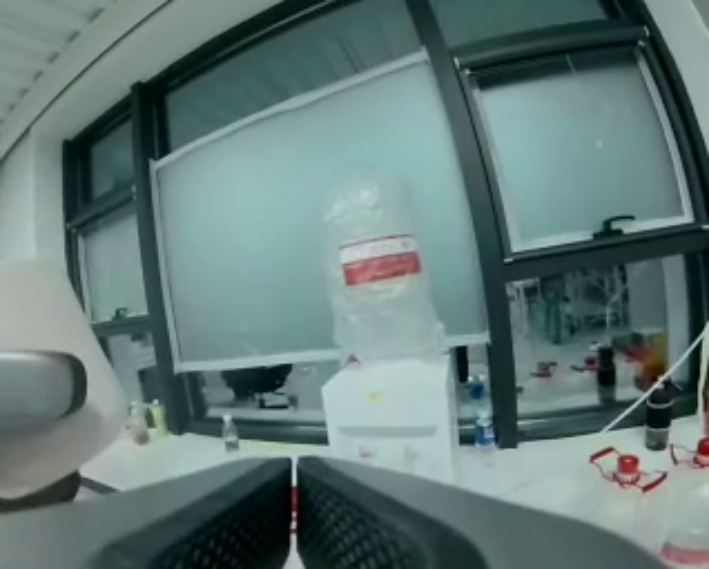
How far would I have to move to get from the cup at x=14, y=309 to pixel x=132, y=324 in a straight line in m? Reply in plain English.

Roughly 2.03 m in a straight line.

quick check: pixel x=41, y=333 or pixel x=92, y=297 closer to cam? Reply in plain English.

Pixel x=41, y=333 sits closer.

Find the distance between the cup at x=14, y=309 and the camera. Answer in m. Reply in plain English.

Looks like 0.09 m.

please estimate depth for pixel x=197, y=88
Answer in m. Reply in plain English.

Pixel x=197, y=88 sits about 1.71 m away.

Camera-to-pixel x=313, y=157 range in m? Reply in plain English.

The camera is 1.45 m from pixel x=313, y=157.

Check if pixel x=132, y=324 is closer to camera than pixel x=406, y=454.

No

camera to pixel x=23, y=239 distance pls
Answer in m. Reply in plain English.

1.70 m.

